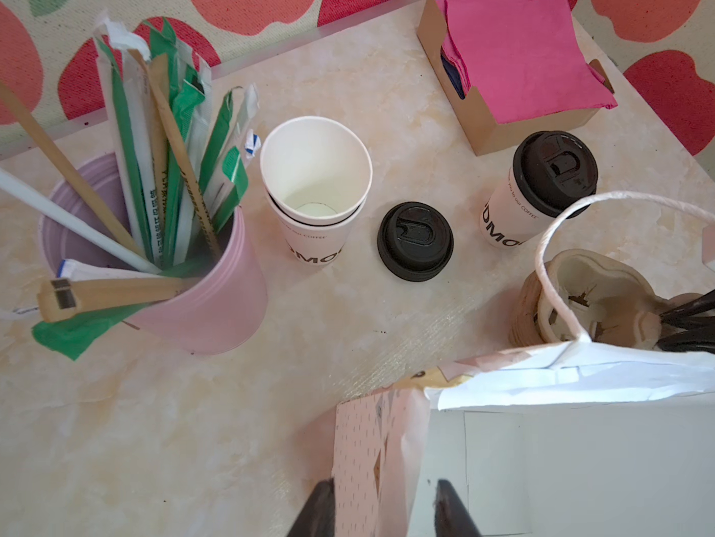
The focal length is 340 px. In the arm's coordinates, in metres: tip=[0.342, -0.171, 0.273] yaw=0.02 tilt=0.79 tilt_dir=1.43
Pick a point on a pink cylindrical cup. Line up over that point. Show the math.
Pink cylindrical cup: at (209, 320)
Going straight down, the gripper lands at: (376, 492)
Error right in the image ~ -0.100 m
Error up in the image ~ 0.084 m
Image right, in the arm's axes = (cos(yaw), sin(yaw)) = (cos(0.02), sin(0.02)) = (1.000, 0.020)
Image up, in the arm's axes = (-sin(yaw), cos(yaw)) = (-0.020, 1.000)
Move = error right * image right + error up * image up = -0.100 * (1.000, 0.020) + 0.084 * (-0.020, 1.000) = (-0.102, 0.082) m
Goal = tip + move = (0.342, -0.171) + (-0.102, 0.082) = (0.240, -0.089) m
Length of the move = sqrt((-0.102)**2 + 0.082**2) = 0.131 m
Lined up before the move (within 0.02 m)? 0.131 >= 0.02, so no
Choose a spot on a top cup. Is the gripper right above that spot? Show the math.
Top cup: at (318, 171)
Going straight down, the gripper lands at: (376, 492)
Error right in the image ~ -0.030 m
Error up in the image ~ 0.229 m
Image right, in the arm's axes = (cos(yaw), sin(yaw)) = (cos(0.02), sin(0.02)) = (1.000, 0.020)
Image up, in the arm's axes = (-sin(yaw), cos(yaw)) = (-0.020, 1.000)
Move = error right * image right + error up * image up = -0.030 * (1.000, 0.020) + 0.229 * (-0.020, 1.000) = (-0.035, 0.228) m
Goal = tip + move = (0.342, -0.171) + (-0.035, 0.228) = (0.307, 0.057) m
Length of the move = sqrt((-0.035)**2 + 0.228**2) = 0.231 m
Lined up (within 0.02 m)? 0.231 >= 0.02, so no
